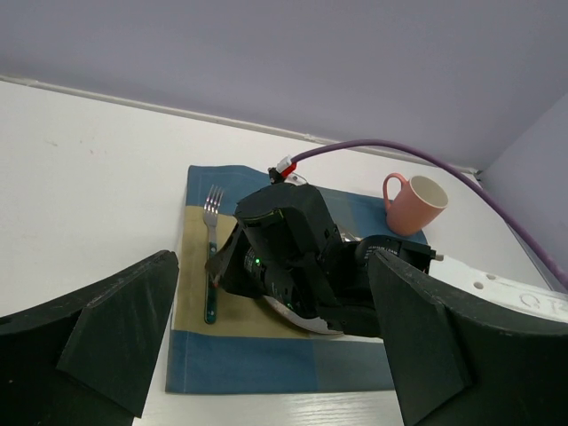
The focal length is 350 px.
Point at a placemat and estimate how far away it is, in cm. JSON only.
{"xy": [251, 352], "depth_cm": 42.4}
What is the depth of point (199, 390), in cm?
37.7
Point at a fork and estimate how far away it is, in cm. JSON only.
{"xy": [216, 193], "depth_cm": 56.7}
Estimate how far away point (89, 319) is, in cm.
8.5
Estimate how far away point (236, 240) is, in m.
0.373
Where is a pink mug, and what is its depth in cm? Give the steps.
Location: (421, 200)
Endpoints: (385, 204), (446, 204)
Size in pixels = 446 − 385 = 61 px
Actual size ≈ 11.0 cm
Depth = focal length × actual size ÷ size in pixels = 350 × 11.0 ÷ 61 = 63.1 cm
